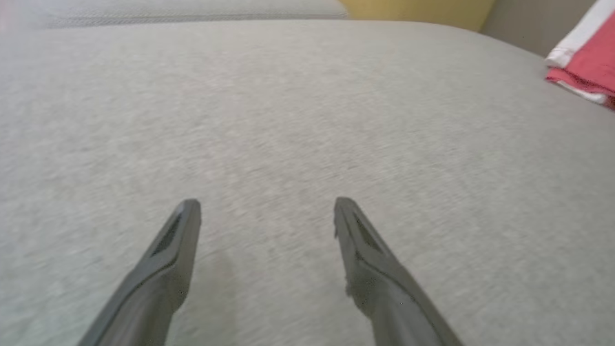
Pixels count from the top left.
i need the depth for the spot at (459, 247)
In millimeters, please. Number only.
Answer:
140
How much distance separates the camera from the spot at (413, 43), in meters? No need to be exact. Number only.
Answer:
0.36
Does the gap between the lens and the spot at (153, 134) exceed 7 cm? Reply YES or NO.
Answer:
YES.
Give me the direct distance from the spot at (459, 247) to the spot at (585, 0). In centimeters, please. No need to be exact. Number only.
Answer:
79
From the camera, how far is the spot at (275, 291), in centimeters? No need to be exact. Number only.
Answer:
10
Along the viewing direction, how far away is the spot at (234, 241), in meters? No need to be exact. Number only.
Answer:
0.11
